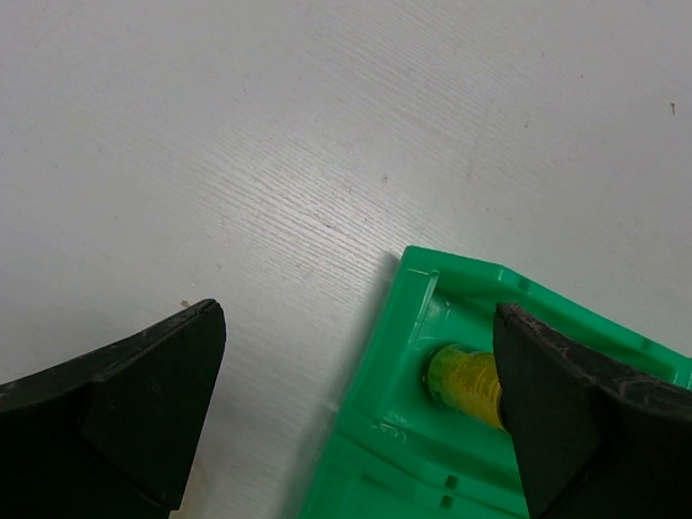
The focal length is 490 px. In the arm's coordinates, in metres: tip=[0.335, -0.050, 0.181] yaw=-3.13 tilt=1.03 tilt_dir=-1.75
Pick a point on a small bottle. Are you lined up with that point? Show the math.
Small bottle: at (461, 377)
Going straight down, the gripper lands at: (290, 313)
Offset right in the picture ≈ 0.090 m
Offset up in the picture ≈ -0.036 m
Picture right, in the arm's axes = (cos(yaw), sin(yaw)) = (cos(-3.13), sin(-3.13)) = (-1.000, -0.012)
Picture up, in the arm's axes = (-sin(yaw), cos(yaw)) = (0.012, -1.000)
Move = offset right × picture right + offset up × picture up = 0.090 × (-1.000, -0.012) + (-0.036) × (0.012, -1.000) = (-0.090, 0.035) m
Target = tip + move = (0.335, -0.050) + (-0.090, 0.035) = (0.245, -0.015) m
Distance to move = √((-0.090)² + 0.035²) = 0.097 m
Lined up (within 0.02 m)? 0.097 ≥ 0.02, so no
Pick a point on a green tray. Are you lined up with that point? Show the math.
Green tray: at (414, 475)
Going straight down, the gripper lands at: (290, 313)
Offset right in the picture ≈ 0.057 m
Offset up in the picture ≈ -0.084 m
Picture right, in the arm's axes = (cos(yaw), sin(yaw)) = (cos(-3.13), sin(-3.13)) = (-1.000, -0.012)
Picture up, in the arm's axes = (-sin(yaw), cos(yaw)) = (0.012, -1.000)
Move = offset right × picture right + offset up × picture up = 0.057 × (-1.000, -0.012) + (-0.084) × (0.012, -1.000) = (-0.058, 0.083) m
Target = tip + move = (0.335, -0.050) + (-0.058, 0.083) = (0.277, 0.033) m
Distance to move = √((-0.058)² + 0.083²) = 0.101 m
Lined up (within 0.02 m)? 0.101 ≥ 0.02, so no
